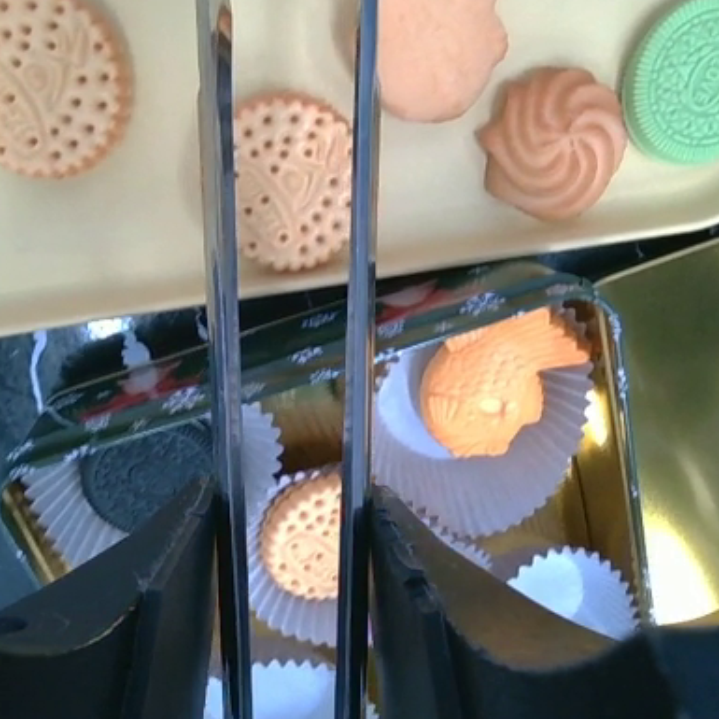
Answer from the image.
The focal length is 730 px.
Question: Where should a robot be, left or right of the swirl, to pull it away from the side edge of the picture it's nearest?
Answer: left

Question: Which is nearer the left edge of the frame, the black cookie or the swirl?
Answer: the black cookie

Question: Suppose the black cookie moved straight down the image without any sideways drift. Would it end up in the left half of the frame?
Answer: yes

